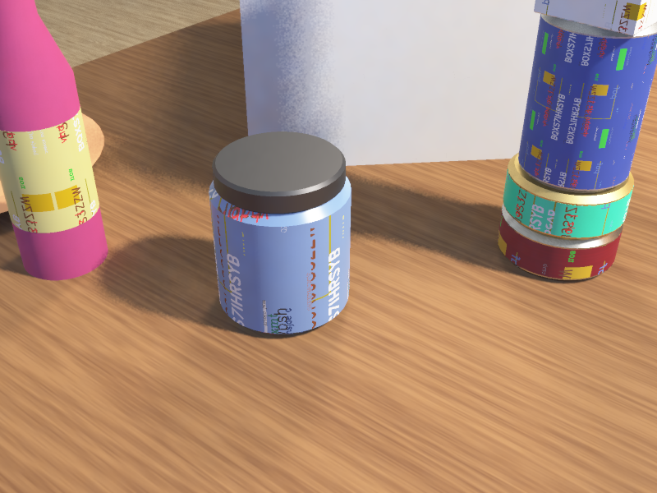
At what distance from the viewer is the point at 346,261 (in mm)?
494

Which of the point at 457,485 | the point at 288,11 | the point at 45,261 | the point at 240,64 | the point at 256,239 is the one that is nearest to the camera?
the point at 457,485

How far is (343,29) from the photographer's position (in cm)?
61.4

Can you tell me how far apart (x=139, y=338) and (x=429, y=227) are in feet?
0.784

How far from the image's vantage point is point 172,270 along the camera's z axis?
55.4cm

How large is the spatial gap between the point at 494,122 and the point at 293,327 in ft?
0.975

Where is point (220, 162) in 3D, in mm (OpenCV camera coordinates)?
(-65, -51, 465)

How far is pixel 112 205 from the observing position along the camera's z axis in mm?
629

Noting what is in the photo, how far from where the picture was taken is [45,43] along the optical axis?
472 millimetres

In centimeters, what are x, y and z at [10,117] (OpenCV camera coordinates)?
(-19.5, -7.9, 47.4)

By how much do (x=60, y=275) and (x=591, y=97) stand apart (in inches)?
14.65

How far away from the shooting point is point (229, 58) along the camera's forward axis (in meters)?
0.899

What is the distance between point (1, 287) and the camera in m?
0.538

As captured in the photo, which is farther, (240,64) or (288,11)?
(240,64)

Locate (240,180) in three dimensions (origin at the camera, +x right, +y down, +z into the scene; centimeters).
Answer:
(-5.1, -3.8, 44.7)

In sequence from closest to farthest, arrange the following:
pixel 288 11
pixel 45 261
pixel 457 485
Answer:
1. pixel 457 485
2. pixel 45 261
3. pixel 288 11

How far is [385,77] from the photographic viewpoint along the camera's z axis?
0.641 m

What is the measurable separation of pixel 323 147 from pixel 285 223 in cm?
6.5

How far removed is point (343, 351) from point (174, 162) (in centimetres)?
28.9

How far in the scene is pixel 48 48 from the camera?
47.4 cm

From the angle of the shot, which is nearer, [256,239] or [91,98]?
[256,239]

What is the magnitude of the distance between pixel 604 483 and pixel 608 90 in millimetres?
226

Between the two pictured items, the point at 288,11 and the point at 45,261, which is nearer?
the point at 45,261
